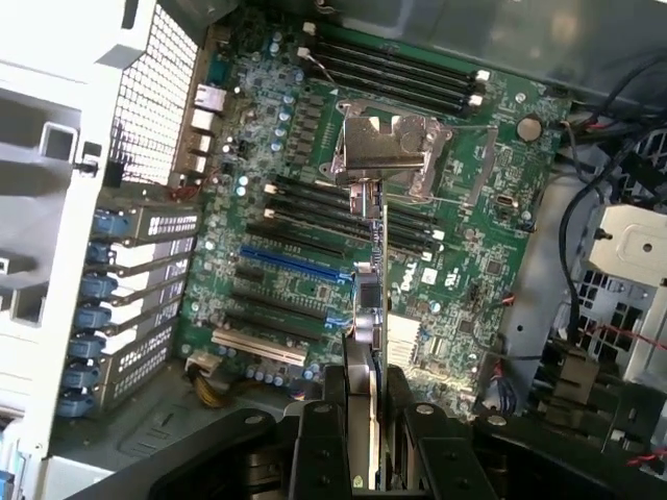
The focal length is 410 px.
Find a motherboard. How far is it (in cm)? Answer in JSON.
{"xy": [272, 286], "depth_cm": 37.2}
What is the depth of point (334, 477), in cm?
7.6
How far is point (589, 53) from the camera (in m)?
0.281
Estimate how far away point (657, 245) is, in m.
0.272
